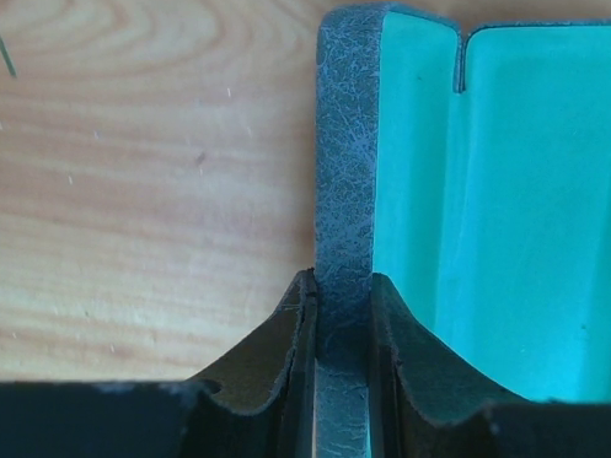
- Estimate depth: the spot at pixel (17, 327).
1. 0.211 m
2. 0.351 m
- 1. 0.211 m
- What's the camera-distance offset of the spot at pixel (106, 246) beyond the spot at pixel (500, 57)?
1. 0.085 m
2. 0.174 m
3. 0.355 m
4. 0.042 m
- 4. 0.042 m
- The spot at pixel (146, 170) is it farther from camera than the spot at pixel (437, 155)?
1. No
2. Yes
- 2. Yes
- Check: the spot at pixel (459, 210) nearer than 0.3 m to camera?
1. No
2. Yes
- 2. Yes
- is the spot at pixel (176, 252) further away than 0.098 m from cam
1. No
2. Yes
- 2. Yes
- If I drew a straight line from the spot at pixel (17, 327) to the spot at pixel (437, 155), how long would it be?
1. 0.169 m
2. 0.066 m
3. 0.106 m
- 1. 0.169 m
